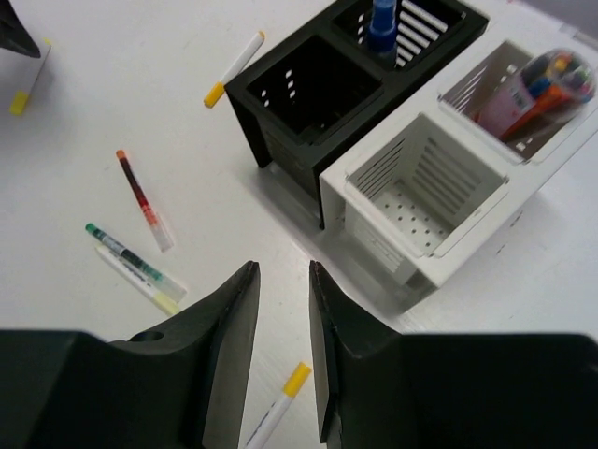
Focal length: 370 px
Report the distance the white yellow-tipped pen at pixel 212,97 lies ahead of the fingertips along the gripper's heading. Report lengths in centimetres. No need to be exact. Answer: 32 cm.
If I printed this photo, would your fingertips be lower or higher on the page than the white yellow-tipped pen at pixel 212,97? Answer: Lower.
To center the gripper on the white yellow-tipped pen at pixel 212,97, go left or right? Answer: Left.
